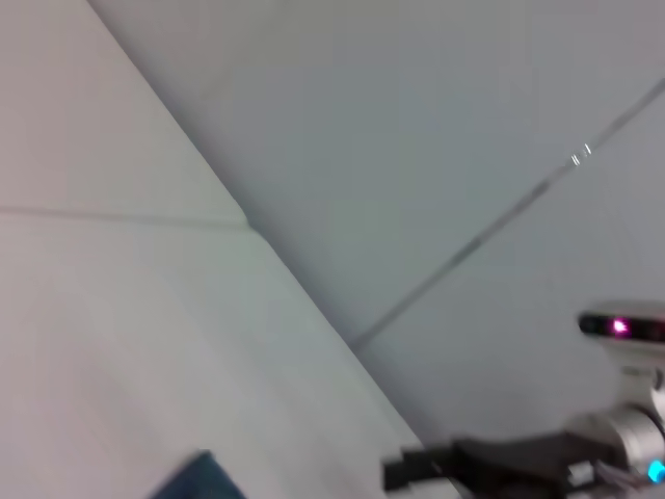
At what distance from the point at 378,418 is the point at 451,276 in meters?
0.191

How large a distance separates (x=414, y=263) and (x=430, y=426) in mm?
202

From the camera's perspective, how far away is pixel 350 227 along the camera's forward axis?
2.666 feet

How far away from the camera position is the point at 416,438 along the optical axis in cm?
75.1

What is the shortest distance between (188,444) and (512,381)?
0.434 meters

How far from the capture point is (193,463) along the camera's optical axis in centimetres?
42.0

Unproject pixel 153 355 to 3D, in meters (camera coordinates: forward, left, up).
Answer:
(0.483, 0.131, -0.077)

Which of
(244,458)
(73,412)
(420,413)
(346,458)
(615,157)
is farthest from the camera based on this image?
(420,413)

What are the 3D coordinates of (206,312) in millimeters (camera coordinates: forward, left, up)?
(585, 111, -54)

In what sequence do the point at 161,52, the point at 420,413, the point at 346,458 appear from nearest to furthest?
the point at 346,458, the point at 420,413, the point at 161,52

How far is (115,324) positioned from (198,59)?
1.717 feet

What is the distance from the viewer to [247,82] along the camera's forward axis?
859 mm

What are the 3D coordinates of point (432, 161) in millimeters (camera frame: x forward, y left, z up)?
(766, -129, 112)

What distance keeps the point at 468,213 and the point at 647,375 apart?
0.331m

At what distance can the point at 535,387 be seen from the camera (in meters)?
0.733

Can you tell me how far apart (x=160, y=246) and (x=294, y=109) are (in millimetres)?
316

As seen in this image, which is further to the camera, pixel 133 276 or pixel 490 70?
pixel 490 70

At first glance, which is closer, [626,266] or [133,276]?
[133,276]

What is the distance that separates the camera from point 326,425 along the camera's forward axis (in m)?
0.609

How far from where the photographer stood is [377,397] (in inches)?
29.37

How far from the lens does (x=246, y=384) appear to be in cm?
55.3

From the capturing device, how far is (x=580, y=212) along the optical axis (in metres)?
0.704

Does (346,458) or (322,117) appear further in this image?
(322,117)
